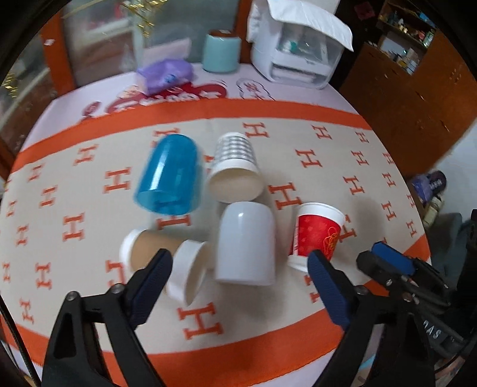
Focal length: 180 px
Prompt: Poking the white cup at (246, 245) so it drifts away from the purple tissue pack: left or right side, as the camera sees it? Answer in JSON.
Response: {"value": "left"}

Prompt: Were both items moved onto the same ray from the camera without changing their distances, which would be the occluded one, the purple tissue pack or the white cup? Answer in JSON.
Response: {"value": "the purple tissue pack"}

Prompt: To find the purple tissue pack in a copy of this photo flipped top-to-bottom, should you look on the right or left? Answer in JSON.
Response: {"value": "left"}

